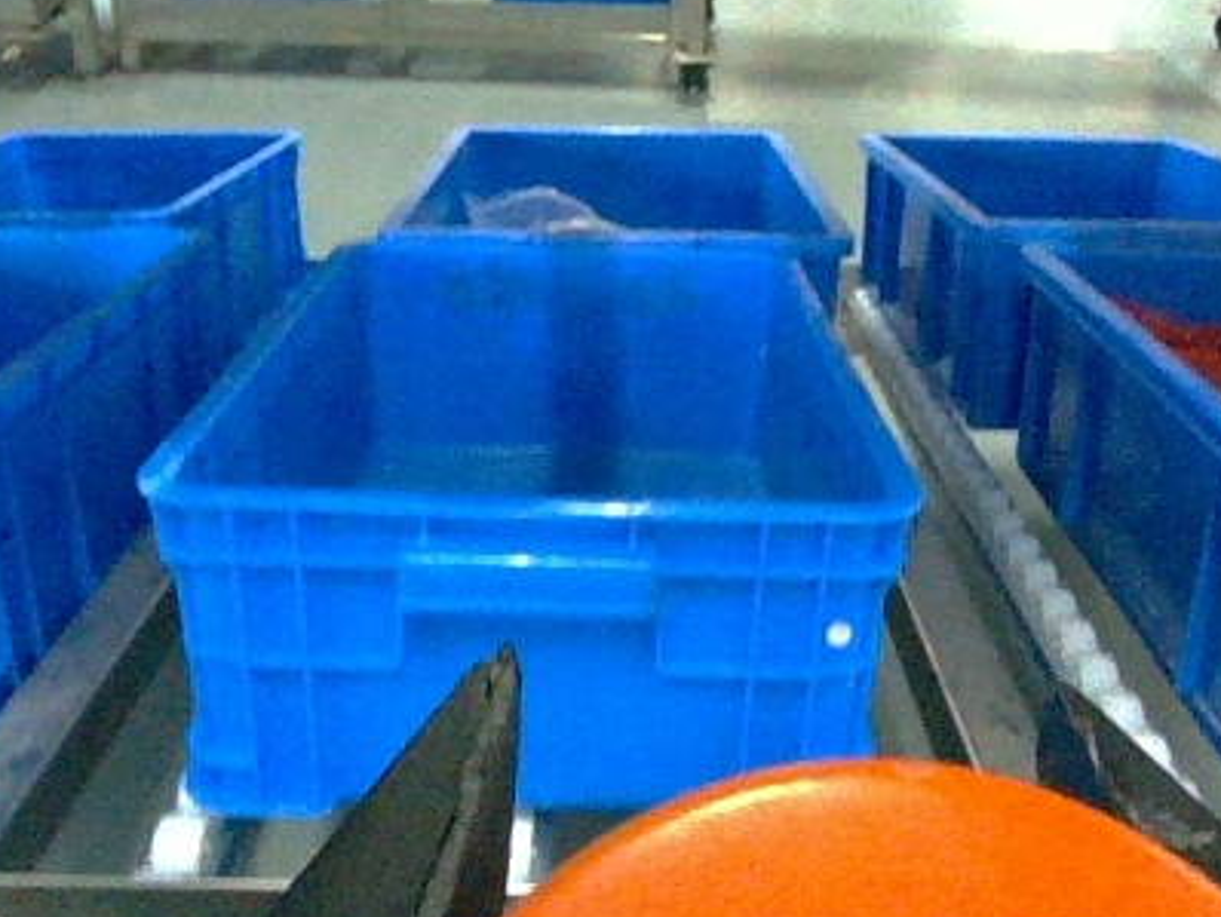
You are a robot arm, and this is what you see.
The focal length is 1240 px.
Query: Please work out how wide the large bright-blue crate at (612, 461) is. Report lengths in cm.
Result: 30.3 cm
